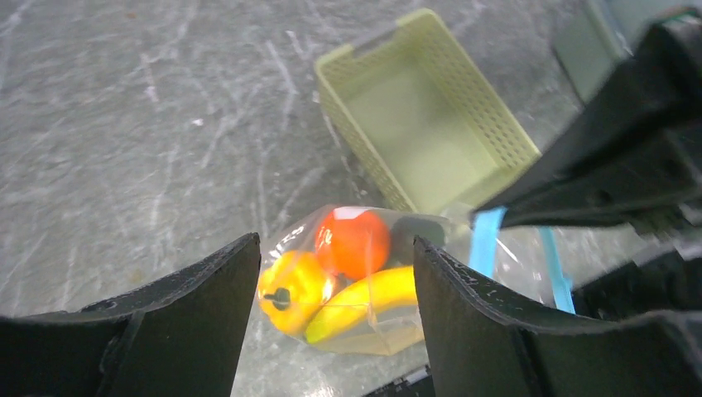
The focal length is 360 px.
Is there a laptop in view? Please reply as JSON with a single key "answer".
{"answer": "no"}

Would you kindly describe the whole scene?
A clear bag holding colorful produce-like items rests on a scuffed gray surface, between dark gripper fingers. Behind it is an empty pale green bin, and a black robotic gripper or arm reaches in from the right beside the bag's light blue edging.

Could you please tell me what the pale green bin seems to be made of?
Plastic

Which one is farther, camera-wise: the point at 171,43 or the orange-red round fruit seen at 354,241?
point at 171,43

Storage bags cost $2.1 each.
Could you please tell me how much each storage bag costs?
$2.1

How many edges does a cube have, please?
12 edges

